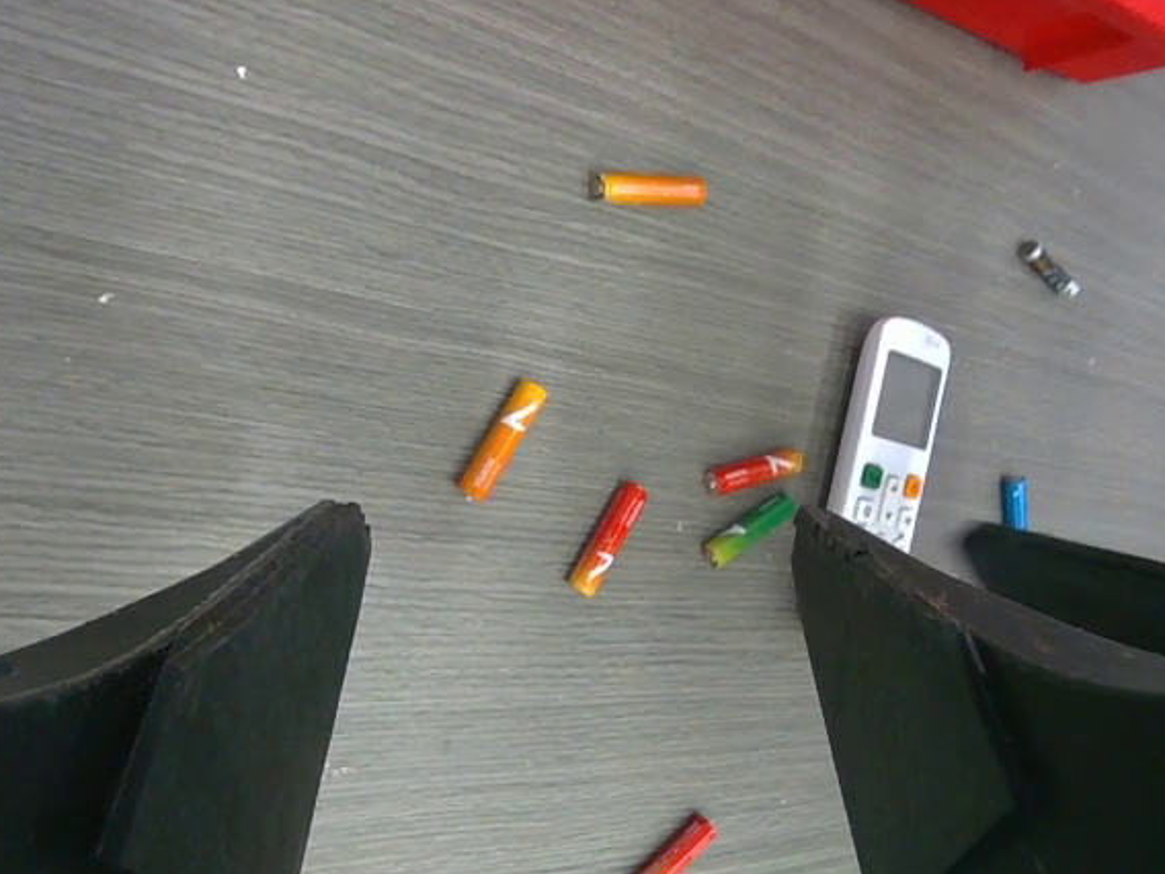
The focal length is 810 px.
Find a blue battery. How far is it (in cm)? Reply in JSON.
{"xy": [1012, 485], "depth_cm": 40.2}
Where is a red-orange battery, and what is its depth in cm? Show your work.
Location: (624, 509)
Edge pixels: (579, 591), (639, 484)
Apparent size = √((639 − 579)² + (591 − 484)²) = 123 px
True size ≈ 4.3 cm
Depth = focal length × true size / apparent size = 810 × 4.3 / 123 = 28.3 cm
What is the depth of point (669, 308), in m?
0.30
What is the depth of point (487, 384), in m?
0.27
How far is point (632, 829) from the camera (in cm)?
31.4
